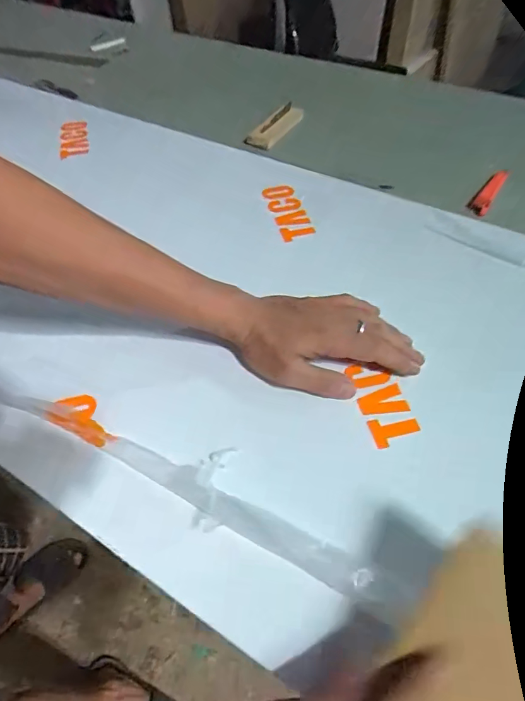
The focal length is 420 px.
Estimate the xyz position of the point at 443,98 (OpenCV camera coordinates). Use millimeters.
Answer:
(323, -449, 755)

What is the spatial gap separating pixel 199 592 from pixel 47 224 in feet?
0.892

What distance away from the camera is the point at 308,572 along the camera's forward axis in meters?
0.297

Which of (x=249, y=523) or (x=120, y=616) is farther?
(x=120, y=616)

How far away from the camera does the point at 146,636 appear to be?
1043mm

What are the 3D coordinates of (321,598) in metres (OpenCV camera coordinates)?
(0.040, 0.168, 0.287)

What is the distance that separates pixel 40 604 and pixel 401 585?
110.0 cm

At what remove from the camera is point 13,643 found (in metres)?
0.976

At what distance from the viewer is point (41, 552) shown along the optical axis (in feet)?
3.700

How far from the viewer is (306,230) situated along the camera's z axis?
1.677ft

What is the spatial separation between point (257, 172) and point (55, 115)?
42.9 cm

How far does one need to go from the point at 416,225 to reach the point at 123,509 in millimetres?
441

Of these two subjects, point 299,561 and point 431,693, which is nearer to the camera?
point 431,693

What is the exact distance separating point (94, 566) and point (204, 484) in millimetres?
1021

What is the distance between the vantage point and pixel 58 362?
0.415 m

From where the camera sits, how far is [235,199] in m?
0.745

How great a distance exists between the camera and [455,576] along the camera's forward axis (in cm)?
26.6

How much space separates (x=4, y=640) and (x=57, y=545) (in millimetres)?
225

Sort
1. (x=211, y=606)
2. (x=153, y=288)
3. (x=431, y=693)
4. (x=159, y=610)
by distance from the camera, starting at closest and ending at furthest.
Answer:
(x=431, y=693) → (x=211, y=606) → (x=153, y=288) → (x=159, y=610)

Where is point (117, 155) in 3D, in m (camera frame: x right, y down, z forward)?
(-0.270, -0.362, 0.786)

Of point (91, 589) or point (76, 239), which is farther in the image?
point (91, 589)

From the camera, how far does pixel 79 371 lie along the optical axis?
16.14 inches

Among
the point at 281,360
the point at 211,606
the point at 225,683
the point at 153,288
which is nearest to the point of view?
the point at 211,606
